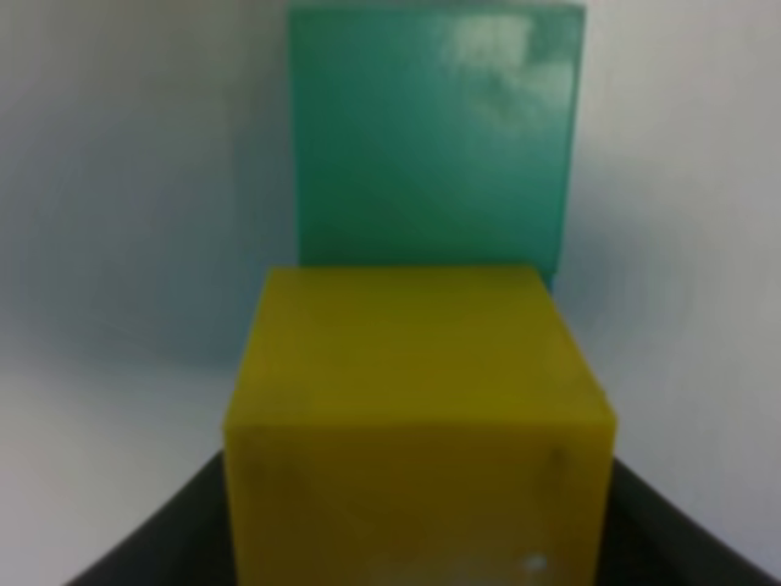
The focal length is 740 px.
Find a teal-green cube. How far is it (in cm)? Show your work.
Position in the image: (435, 112)
Endpoints: (295, 139), (571, 139)
Size in the image = 571 - 295 = 276 px
Physical size ≈ 4.3 cm
Depth = focal length × physical size / size in the image = 740 × 4.3 / 276 = 11.5 cm
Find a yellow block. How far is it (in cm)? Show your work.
Position in the image: (421, 421)
Endpoints: (225, 426), (614, 426)
Size in the image = 614 - 225 = 389 px
Physical size ≈ 4.8 cm
Depth = focal length × physical size / size in the image = 740 × 4.8 / 389 = 9.1 cm
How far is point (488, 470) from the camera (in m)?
0.094
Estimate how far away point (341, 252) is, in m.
0.125
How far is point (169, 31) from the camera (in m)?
0.140
